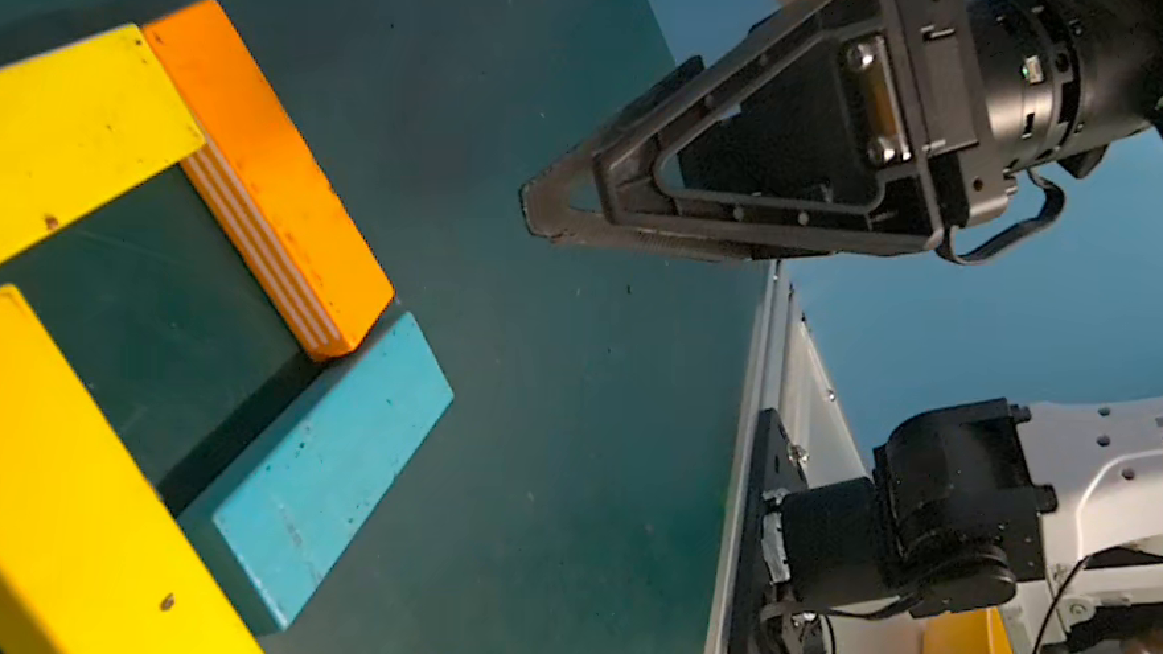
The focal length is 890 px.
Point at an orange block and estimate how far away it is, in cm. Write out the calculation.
Location: (258, 179)
Edge pixels: (213, 210), (309, 152)
Size in the image = sqrt((309 - 213)^2 + (210 - 152)^2) = 112 px
Real size ≈ 2.7 cm
Depth = focal length * real size / size in the image = 890 * 2.7 / 112 = 21.5 cm
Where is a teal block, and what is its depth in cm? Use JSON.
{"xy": [276, 519], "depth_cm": 18.8}
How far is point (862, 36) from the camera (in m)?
0.200
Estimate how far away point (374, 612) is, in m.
0.223
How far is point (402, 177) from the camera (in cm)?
28.4
